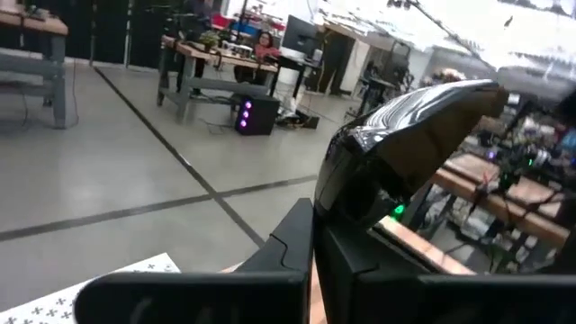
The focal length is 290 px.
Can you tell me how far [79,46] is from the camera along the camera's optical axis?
4.050 metres

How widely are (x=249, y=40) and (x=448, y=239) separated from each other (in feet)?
10.227

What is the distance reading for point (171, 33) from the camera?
3.394 m

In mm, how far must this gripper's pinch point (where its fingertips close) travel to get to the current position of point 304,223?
27

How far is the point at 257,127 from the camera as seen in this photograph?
369.4 centimetres

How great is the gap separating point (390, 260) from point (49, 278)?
171.1cm

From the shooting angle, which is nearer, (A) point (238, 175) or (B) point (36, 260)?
(B) point (36, 260)

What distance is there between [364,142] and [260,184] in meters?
2.572

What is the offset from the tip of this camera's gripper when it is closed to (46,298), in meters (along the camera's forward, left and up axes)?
(0.143, 0.223, -0.098)

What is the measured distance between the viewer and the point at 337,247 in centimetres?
7.2

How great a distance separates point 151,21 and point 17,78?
258.4 cm

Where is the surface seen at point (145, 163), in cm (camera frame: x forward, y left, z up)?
(238.4, 118.6, 0.9)

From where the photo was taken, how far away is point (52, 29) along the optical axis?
2.068 meters

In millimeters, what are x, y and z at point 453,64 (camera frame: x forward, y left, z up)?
(5138, -2903, 1779)

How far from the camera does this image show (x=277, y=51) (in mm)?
3774

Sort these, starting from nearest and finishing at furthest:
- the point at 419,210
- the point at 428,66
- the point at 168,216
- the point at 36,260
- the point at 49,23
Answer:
1. the point at 36,260
2. the point at 419,210
3. the point at 168,216
4. the point at 49,23
5. the point at 428,66

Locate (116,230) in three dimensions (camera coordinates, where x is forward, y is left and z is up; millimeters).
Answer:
(1652, 990, -379)

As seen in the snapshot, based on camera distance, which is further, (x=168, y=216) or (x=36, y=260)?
(x=168, y=216)

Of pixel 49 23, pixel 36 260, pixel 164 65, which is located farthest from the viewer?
pixel 164 65

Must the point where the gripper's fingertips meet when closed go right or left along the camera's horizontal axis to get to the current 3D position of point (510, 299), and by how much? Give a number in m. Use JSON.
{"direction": "right", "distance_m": 0.017}

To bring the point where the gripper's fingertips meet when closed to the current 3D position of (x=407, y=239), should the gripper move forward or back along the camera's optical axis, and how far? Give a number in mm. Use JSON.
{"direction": "forward", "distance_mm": 676}

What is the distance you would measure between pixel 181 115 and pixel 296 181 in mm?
1570

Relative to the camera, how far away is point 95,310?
0.036 meters

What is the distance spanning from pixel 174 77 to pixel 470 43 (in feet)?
15.771

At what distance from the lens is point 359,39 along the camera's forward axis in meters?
5.471

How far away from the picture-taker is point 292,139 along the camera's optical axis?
4.051 meters

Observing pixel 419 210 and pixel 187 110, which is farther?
pixel 187 110
